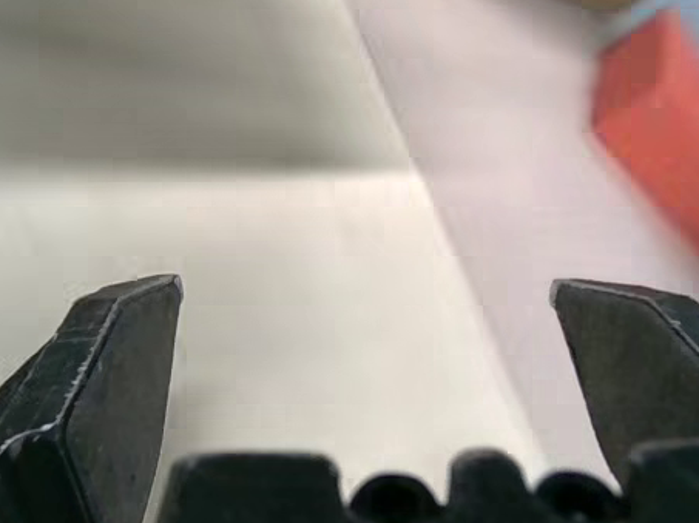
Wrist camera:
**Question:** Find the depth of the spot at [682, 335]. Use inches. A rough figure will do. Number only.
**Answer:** 3

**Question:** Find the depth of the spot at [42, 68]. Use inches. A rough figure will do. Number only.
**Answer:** 6

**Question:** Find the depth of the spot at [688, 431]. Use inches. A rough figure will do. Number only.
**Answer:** 3

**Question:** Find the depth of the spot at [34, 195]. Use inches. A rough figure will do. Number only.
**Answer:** 5

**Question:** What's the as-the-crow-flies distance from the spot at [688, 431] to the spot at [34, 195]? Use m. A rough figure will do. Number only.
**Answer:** 0.13

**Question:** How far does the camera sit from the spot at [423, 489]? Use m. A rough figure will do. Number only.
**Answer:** 0.06

